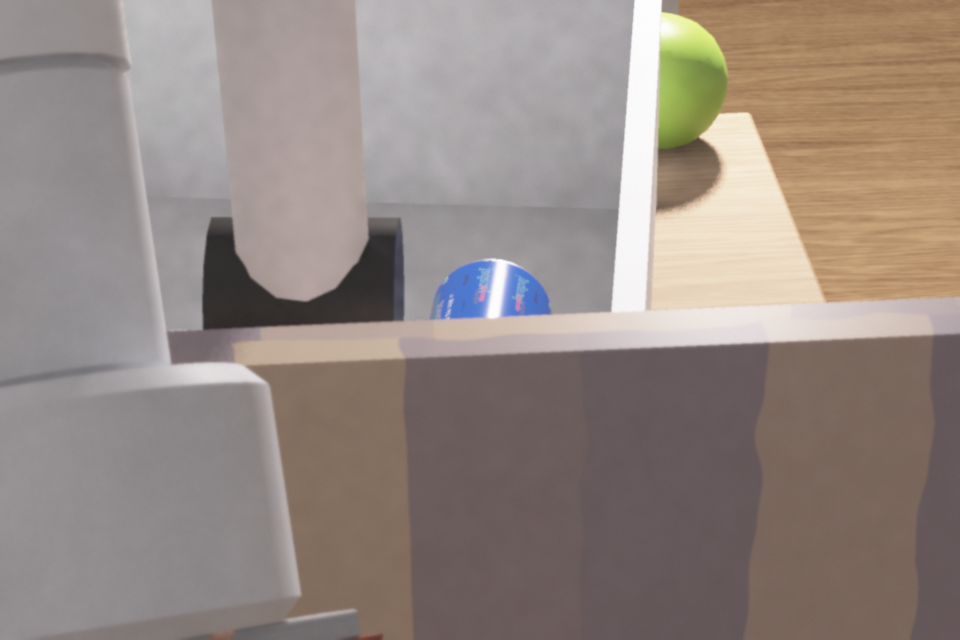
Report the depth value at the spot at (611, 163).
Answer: 1.29 metres
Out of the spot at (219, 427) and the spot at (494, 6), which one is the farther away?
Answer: The spot at (494, 6)
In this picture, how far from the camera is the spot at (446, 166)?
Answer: 1.29 metres
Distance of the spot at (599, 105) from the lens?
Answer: 1.27 metres
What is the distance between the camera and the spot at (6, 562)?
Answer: 0.49 metres
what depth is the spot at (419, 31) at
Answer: 1.26 metres
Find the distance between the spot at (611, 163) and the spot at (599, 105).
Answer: 0.03 metres
